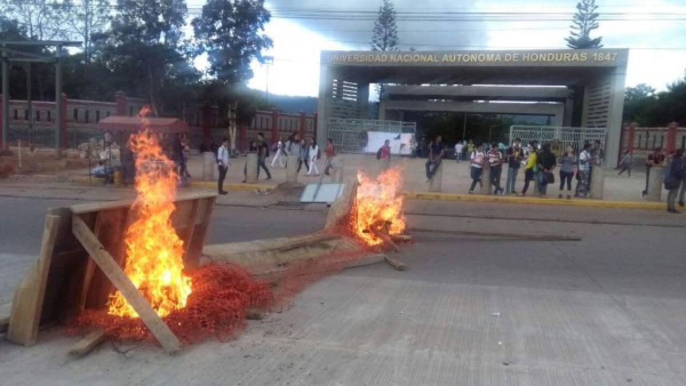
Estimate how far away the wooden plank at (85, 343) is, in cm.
464.5
